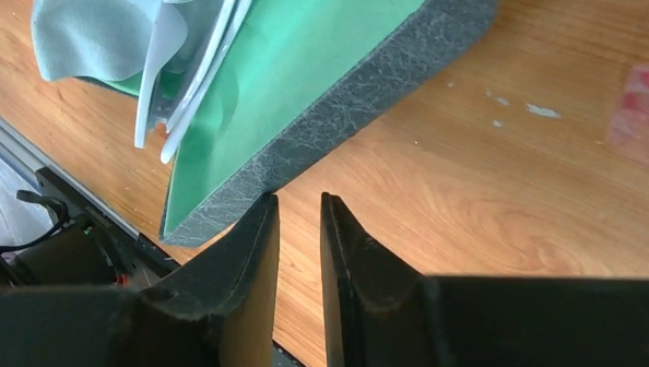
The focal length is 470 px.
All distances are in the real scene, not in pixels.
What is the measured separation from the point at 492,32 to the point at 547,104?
2.5 cm

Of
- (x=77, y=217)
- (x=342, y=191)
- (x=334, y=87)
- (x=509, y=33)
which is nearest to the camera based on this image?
(x=334, y=87)

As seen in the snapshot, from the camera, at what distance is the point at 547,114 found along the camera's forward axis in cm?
13.3

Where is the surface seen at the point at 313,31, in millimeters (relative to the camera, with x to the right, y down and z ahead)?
(-3, -44, 133)

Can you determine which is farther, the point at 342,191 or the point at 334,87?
the point at 342,191

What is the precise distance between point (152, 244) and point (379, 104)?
0.972 feet

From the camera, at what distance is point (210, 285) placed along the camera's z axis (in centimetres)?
7.8

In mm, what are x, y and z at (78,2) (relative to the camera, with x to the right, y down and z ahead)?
(-87, -64, 156)

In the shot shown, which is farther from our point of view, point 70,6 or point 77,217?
point 77,217

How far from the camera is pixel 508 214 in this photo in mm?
156

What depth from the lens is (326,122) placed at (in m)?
0.113

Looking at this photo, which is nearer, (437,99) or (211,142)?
(437,99)

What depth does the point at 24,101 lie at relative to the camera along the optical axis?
1.250ft

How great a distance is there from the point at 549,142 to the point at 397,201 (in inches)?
2.43

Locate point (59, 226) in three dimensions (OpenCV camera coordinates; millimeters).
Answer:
(-239, 39, 412)

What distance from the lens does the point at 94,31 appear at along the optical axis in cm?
16.2

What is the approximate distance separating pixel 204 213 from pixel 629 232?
12.6cm

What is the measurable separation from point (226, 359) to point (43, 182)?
43.8cm

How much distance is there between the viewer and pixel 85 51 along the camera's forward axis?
164 mm

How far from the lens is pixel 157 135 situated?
26.9 centimetres

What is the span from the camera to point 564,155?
0.136 metres

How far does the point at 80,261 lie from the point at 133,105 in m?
0.161

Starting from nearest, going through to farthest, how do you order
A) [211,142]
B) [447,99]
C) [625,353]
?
1. [625,353]
2. [447,99]
3. [211,142]
